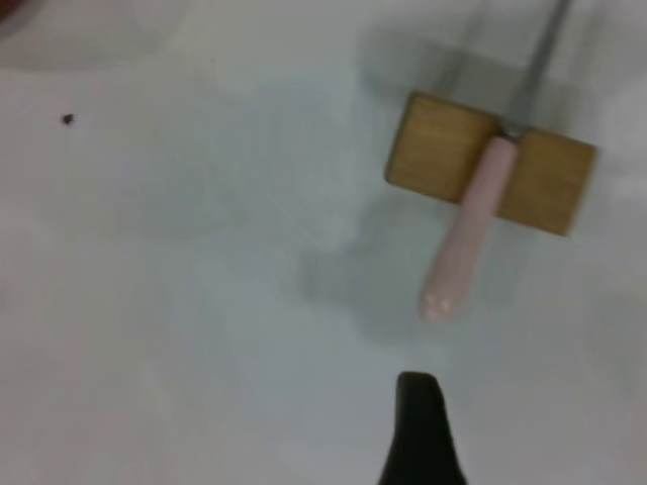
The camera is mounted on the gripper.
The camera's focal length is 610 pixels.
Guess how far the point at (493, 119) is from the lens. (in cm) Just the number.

20.8

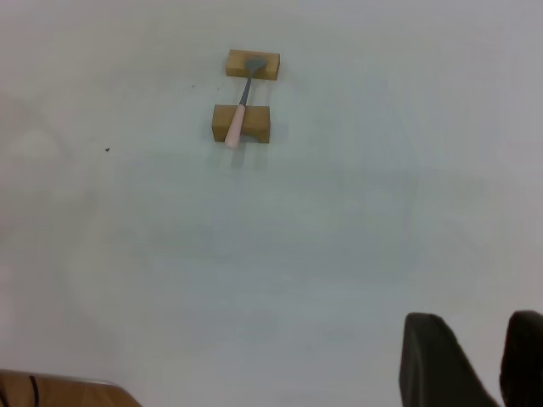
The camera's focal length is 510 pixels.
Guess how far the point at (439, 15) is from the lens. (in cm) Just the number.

66.5

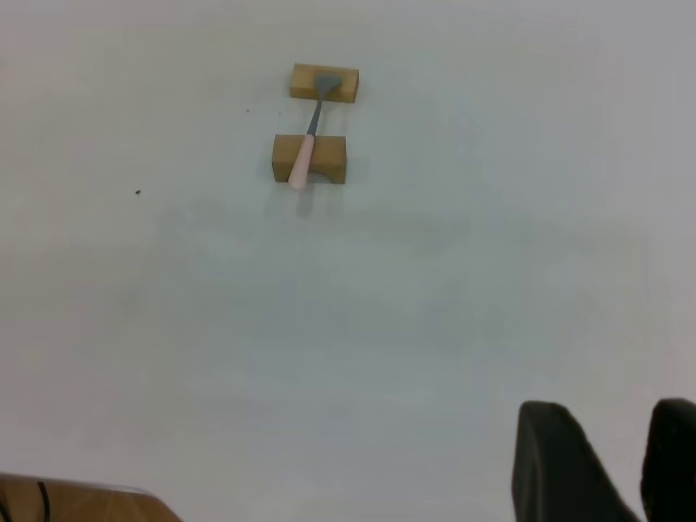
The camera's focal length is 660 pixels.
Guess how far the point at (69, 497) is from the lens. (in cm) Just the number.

44.1

